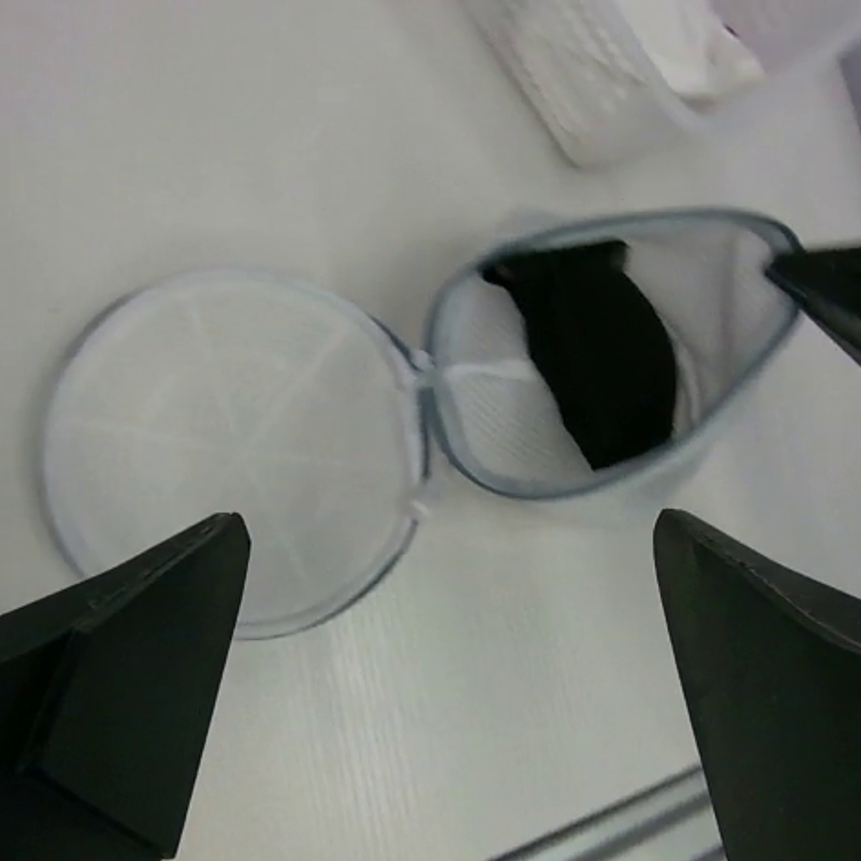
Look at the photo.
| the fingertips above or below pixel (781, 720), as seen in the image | above |
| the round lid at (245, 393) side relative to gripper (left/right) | left |
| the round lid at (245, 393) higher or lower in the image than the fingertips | higher |
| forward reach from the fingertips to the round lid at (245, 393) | 0.143m |
